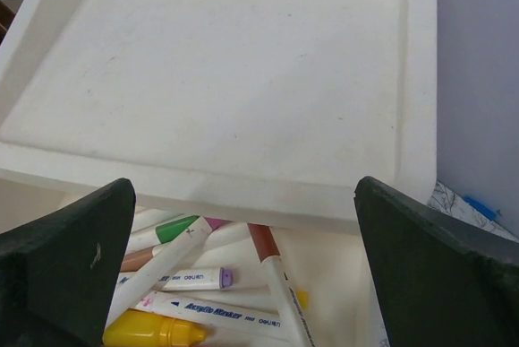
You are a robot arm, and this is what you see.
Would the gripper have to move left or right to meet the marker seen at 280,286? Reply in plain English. Horizontally, the marker seen at 280,286 is offset from the gripper to the right.
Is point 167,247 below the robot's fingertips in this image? Yes.
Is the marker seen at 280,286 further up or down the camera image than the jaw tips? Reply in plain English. In the camera image, the marker seen at 280,286 appears further down.
